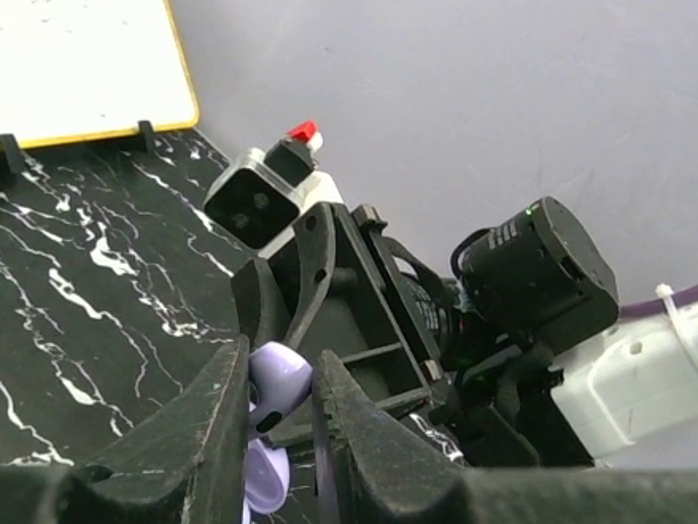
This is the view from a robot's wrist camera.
- Where along the depth axis is the spot at pixel [212, 32], counting from the camera? Say it as you would aloud.
- Sixty-nine centimetres.
- camera distance: the spot at pixel [646, 2] less than the spot at pixel [458, 184]? Reply YES or NO.
- YES.
- distance the spot at pixel [80, 324] and the spot at pixel [224, 219]
Say it as you would aloud.
- Seventeen centimetres.
- Where along the depth axis is the spot at pixel [461, 229], counting from the camera? Say it as you would aloud.
- Sixty-seven centimetres.
- What's the additional depth of the spot at pixel [632, 91] compared with the spot at pixel [80, 324]? Say it as you would aloud.
- Fifteen centimetres.
- Tell me the distance from the camera to the spot at pixel [224, 219]. Say it as you would aloud.
- Thirty-four centimetres.
